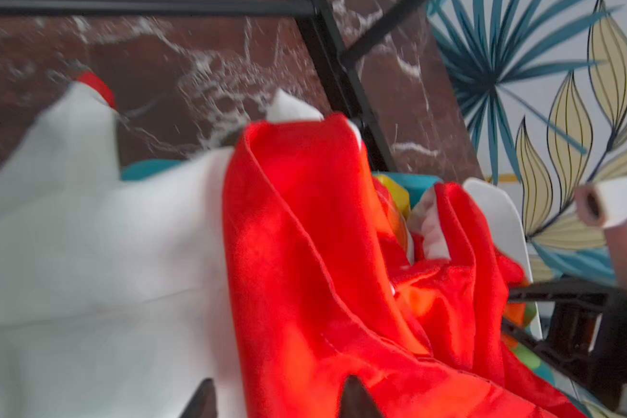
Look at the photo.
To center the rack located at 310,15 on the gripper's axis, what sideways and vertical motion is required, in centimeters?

right: 4.2, then up: 10.8

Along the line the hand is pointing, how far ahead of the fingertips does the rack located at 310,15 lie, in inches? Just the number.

16.8

